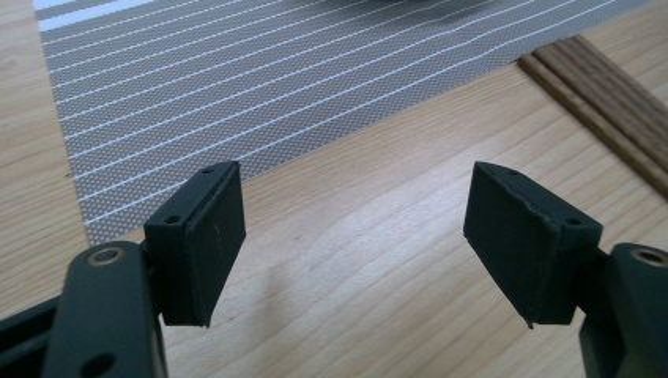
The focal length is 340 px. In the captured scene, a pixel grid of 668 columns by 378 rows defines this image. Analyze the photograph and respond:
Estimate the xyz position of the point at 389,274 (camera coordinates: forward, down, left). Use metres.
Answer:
(0.137, 0.034, -0.022)

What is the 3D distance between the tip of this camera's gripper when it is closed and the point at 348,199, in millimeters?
41

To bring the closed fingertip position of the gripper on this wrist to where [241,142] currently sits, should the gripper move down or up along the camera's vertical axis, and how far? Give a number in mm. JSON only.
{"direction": "up", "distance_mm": 25}

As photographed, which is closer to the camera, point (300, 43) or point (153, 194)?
point (153, 194)

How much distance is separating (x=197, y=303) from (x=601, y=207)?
6.75 inches

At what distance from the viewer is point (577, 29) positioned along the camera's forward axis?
0.213m

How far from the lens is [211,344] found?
4.89 inches

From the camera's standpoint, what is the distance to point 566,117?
17.8cm

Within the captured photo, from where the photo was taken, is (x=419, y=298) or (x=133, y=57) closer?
(x=419, y=298)

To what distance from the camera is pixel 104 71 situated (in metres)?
0.187

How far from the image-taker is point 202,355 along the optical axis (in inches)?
4.82

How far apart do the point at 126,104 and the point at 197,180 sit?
120 mm

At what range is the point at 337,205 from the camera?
151mm

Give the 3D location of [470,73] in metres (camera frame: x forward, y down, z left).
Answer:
(0.192, -0.065, -0.077)

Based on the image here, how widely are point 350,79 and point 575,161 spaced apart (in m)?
0.120

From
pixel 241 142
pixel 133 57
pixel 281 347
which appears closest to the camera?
pixel 281 347

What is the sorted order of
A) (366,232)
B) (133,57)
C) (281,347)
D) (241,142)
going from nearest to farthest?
(281,347)
(366,232)
(241,142)
(133,57)

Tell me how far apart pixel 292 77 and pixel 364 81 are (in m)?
0.040

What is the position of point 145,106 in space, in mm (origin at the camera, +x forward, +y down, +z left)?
(175, -43, 97)

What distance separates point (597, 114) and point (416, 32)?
0.108 m

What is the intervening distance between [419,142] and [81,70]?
18.7cm

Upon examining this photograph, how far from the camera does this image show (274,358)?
0.401ft

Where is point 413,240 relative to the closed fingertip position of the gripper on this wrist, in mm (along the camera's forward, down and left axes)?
(33, 20, -24)

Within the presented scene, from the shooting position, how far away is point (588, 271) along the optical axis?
0.069m

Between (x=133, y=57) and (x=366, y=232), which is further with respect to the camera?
(x=133, y=57)

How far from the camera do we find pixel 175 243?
0.070 m

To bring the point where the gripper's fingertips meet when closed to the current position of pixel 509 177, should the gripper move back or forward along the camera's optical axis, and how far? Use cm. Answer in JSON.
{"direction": "back", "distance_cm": 2.1}
